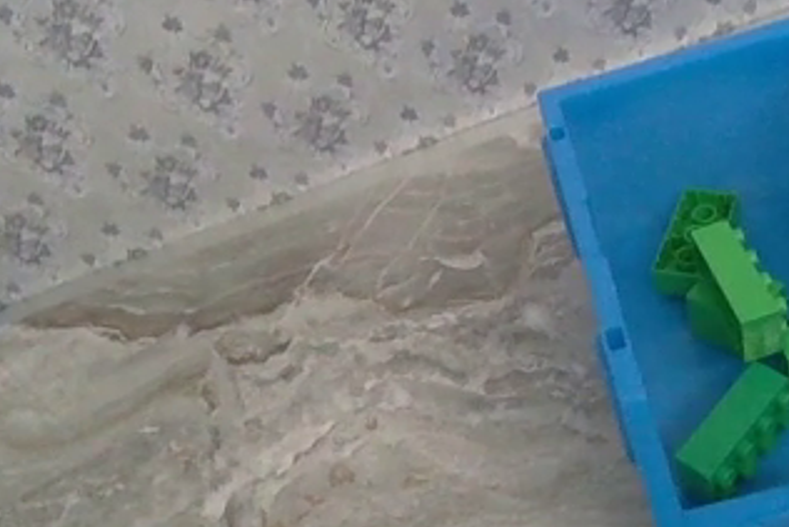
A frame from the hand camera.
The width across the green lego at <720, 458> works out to 28 mm.
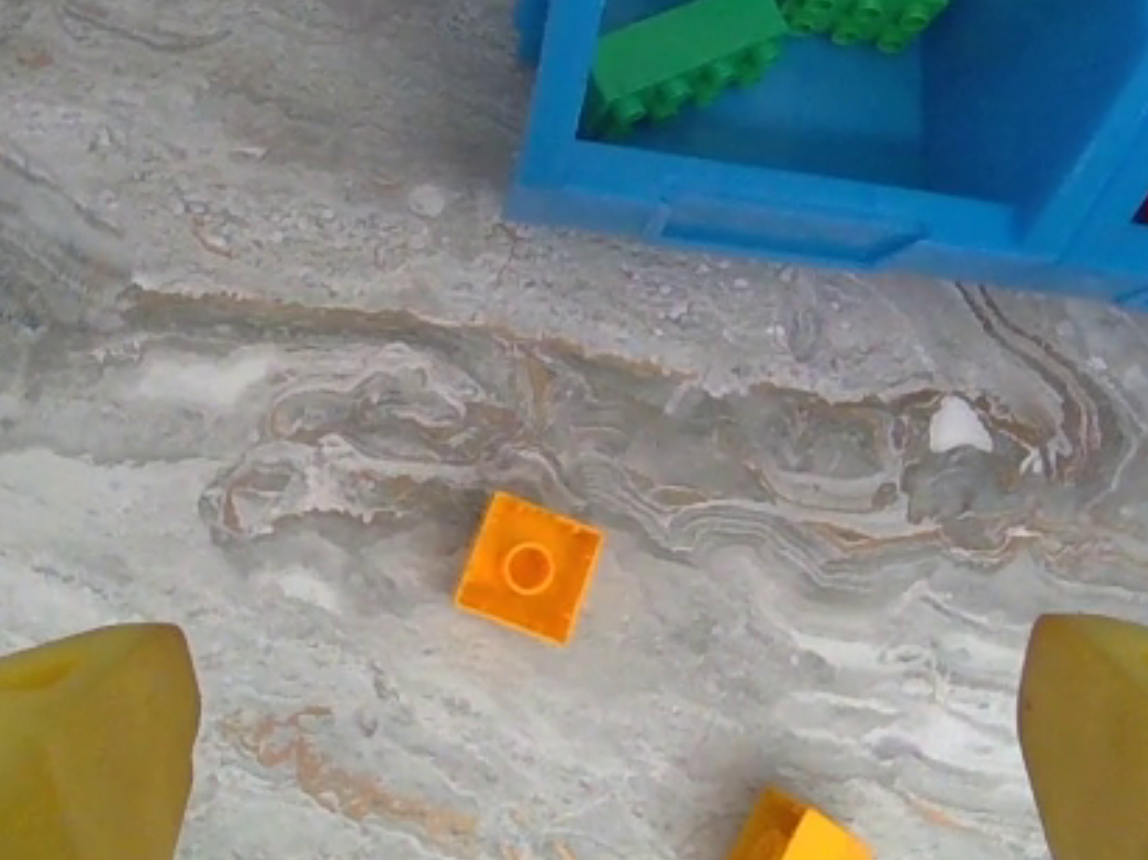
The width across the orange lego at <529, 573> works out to 32 mm.
